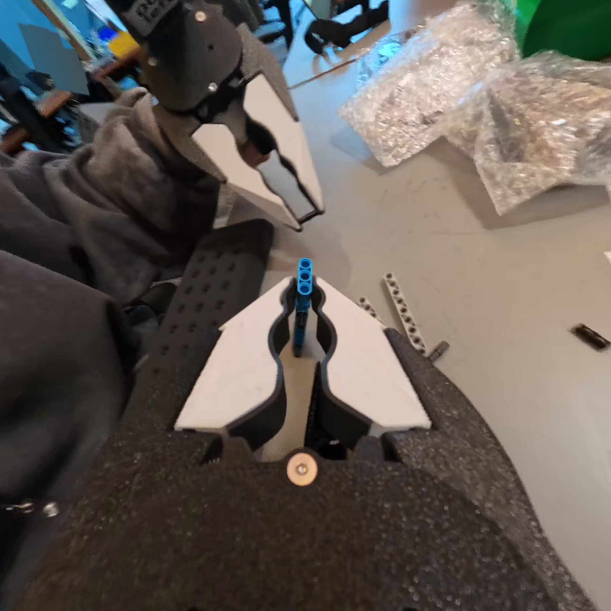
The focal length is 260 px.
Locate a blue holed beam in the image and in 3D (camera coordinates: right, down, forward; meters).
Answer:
(304, 276), at (-0.001, -0.016, 0.138)

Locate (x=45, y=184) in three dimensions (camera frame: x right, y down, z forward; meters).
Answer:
(-0.300, -0.139, 0.296)

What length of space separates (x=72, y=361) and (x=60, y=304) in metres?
0.060

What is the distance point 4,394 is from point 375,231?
0.338 meters

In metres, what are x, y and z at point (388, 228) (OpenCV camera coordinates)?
(0.075, -0.069, 0.231)

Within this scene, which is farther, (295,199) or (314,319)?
(295,199)

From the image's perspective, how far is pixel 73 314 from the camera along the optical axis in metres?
0.262

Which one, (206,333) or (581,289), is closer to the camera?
(581,289)

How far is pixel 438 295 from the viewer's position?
0.185m

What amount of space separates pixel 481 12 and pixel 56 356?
0.512 metres

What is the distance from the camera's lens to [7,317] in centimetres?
22.2

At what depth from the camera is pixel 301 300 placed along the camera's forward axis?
135 millimetres

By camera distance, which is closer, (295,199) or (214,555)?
(214,555)

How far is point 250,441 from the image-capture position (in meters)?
0.070

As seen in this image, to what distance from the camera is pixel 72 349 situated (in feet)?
0.826

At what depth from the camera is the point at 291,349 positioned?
0.206 metres

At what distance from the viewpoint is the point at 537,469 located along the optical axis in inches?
4.91

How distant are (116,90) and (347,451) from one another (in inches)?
155.72
